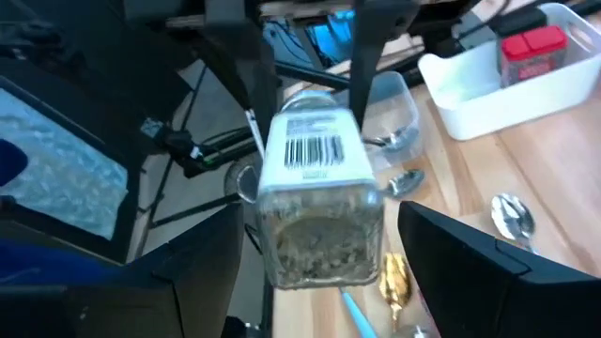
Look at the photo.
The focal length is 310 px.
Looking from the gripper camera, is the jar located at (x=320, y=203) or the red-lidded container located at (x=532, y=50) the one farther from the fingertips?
the red-lidded container

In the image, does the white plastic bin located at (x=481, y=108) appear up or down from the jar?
up

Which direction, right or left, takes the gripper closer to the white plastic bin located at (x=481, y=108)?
right

